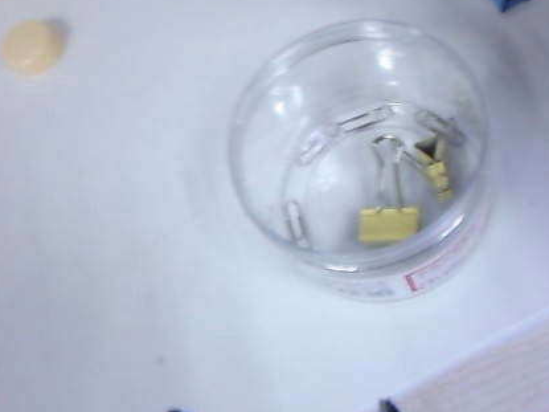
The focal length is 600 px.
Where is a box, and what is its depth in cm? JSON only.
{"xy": [359, 162], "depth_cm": 28.6}
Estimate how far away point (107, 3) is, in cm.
36.6
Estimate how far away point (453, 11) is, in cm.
30.8
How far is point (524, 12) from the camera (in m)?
0.297
